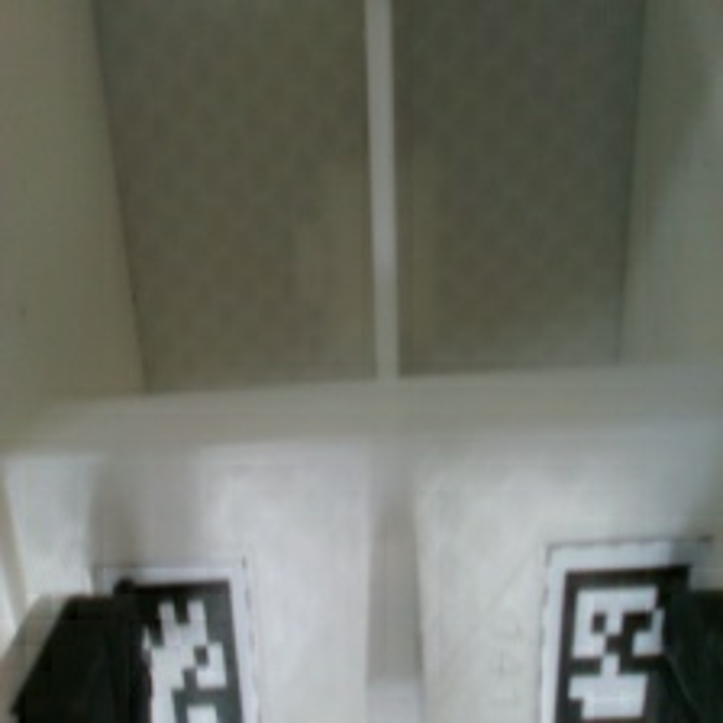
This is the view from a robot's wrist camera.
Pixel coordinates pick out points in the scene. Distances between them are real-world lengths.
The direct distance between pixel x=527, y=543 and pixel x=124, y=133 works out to 10.6 cm.
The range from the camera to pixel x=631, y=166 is 12.3 cm.
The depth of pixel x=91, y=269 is 10.3 cm.
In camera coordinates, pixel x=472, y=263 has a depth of 12.8 cm.
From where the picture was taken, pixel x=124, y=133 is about 12.4 cm away.
